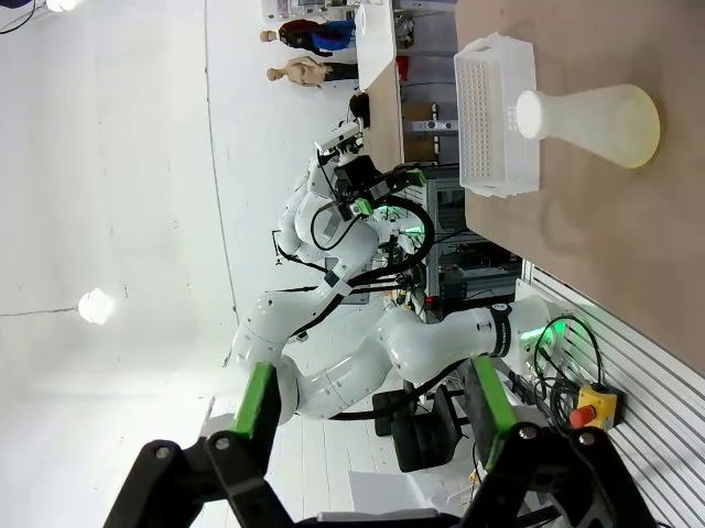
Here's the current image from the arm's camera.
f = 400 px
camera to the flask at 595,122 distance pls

0.343 m, roughly.

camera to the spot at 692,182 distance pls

0.311 m, roughly.

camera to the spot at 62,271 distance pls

4.152 m, roughly.

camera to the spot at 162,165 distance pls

4.009 m, roughly.

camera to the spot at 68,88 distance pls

3.524 m, roughly.

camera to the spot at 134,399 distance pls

3.609 m, roughly.

